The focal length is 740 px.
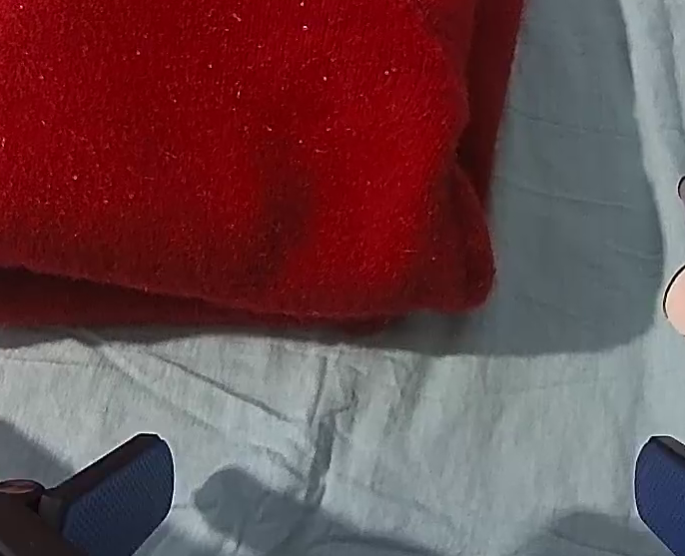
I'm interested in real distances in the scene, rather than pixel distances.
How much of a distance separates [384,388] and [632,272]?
11.1 centimetres

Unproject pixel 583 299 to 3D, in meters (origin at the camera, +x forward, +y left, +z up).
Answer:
(0.279, -0.093, -0.009)

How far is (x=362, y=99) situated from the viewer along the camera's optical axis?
0.224 meters

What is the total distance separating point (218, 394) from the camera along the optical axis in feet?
0.876

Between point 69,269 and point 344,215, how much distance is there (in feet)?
0.298

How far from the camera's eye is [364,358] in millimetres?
270

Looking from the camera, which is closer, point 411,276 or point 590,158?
point 411,276

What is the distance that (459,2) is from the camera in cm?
24.9

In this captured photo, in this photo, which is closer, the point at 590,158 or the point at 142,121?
the point at 142,121

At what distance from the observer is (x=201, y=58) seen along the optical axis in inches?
9.29

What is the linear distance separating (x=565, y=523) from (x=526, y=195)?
0.439ft

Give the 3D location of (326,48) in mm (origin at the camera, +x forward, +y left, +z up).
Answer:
(231, 6, 73)

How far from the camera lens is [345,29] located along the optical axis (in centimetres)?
23.1

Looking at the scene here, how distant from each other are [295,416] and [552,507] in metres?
0.096

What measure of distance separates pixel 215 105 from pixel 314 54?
1.40 inches

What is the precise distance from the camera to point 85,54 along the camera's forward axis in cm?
23.2

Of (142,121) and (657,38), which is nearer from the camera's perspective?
(142,121)

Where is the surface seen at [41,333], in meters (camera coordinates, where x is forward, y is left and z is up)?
(0.281, 0.121, -0.022)

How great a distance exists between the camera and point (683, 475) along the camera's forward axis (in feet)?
0.367

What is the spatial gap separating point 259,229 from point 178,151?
36mm

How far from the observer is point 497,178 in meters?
0.304
